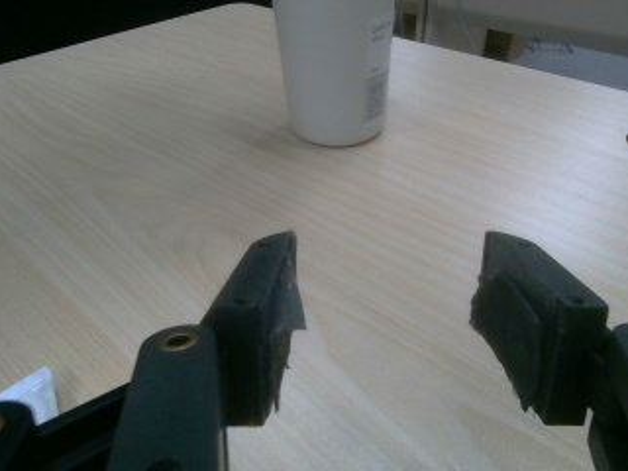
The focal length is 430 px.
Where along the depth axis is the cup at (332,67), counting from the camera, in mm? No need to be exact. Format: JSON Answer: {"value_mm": 253}
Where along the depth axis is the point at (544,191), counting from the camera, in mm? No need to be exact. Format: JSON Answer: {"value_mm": 244}
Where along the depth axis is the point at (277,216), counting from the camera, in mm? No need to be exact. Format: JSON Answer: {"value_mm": 243}
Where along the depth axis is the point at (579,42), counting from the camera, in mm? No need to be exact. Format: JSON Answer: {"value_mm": 1309}
